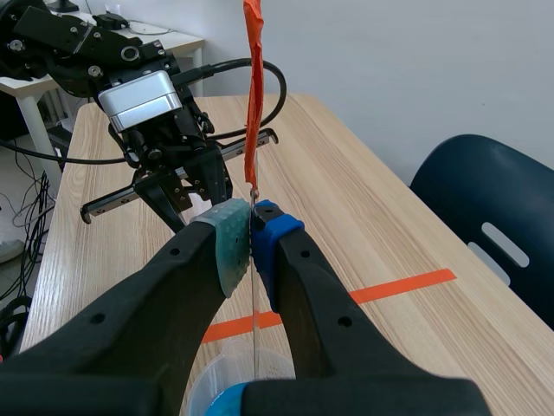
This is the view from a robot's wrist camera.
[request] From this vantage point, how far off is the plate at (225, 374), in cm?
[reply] Roughly 29.2 centimetres.
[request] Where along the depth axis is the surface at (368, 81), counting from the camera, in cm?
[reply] Its depth is about 99.2 centimetres.
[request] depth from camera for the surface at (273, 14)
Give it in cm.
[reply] Its depth is about 103.5 centimetres.
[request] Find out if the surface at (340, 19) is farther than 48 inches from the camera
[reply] nope
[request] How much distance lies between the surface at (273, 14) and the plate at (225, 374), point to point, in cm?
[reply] Roughly 104.7 centimetres in a straight line.
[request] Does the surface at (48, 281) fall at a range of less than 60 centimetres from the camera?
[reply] yep
